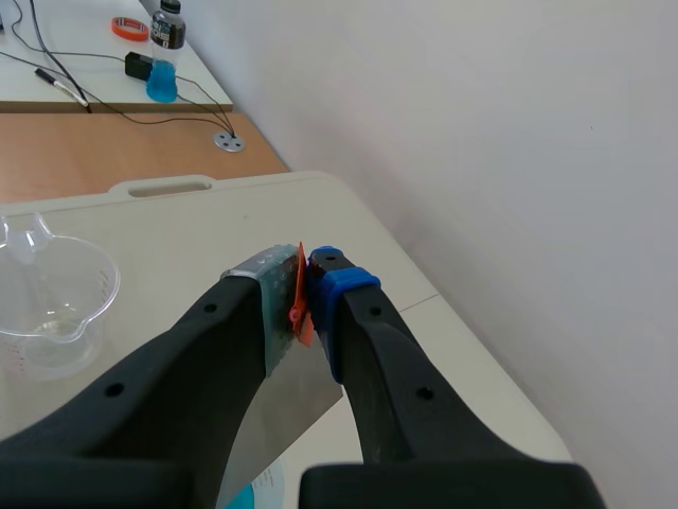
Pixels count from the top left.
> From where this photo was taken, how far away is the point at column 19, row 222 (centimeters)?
40.3 centimeters
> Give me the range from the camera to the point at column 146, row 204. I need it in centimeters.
48.0 centimeters
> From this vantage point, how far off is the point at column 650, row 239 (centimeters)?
49.4 centimeters
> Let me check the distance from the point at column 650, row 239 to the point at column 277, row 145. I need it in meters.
0.791 meters
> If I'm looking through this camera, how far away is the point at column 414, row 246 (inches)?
30.4 inches
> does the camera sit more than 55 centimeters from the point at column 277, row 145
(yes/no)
Yes
